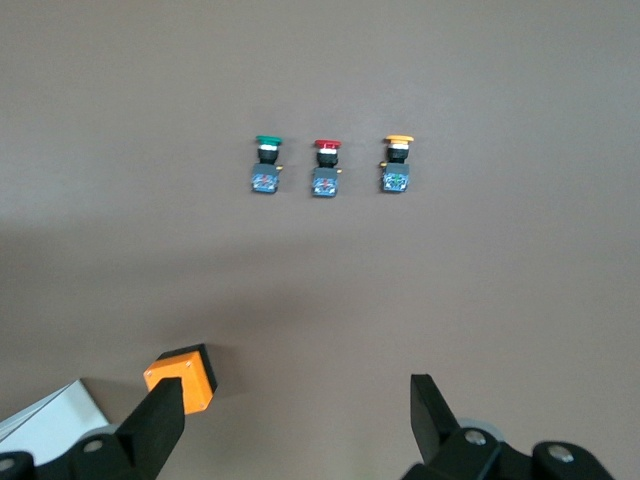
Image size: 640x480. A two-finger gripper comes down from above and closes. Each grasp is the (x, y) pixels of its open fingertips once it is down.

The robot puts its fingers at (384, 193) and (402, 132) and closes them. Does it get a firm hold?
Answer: Yes

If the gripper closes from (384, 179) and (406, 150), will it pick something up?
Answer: No

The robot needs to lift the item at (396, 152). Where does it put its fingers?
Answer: [[376, 162], [413, 166]]

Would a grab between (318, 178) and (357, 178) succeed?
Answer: No

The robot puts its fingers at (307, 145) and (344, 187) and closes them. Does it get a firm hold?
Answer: Yes

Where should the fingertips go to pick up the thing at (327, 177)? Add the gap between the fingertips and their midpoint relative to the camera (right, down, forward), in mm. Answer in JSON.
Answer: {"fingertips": [[308, 167], [347, 170]], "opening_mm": 56, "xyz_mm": [8, -105, 562]}

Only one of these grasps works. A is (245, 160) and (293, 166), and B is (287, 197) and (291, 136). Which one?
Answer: A

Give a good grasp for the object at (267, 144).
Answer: [[249, 163], [288, 165]]

